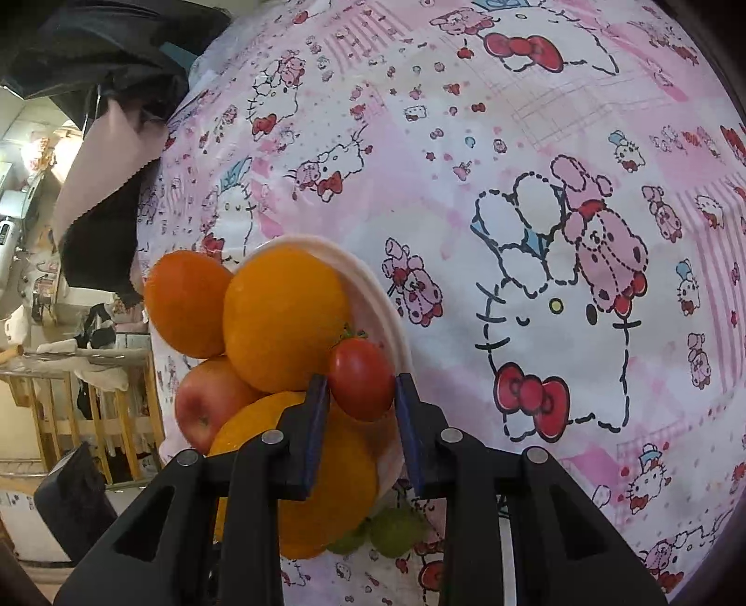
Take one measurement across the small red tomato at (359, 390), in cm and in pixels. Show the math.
Actual size ≈ 3.4 cm
Endpoints: (354, 418), (369, 340)
Size in the image = √((369 - 354)² + (418 - 340)²) = 79 px
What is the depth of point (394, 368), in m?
0.142
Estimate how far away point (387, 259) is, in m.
0.164
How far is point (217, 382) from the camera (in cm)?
15.8
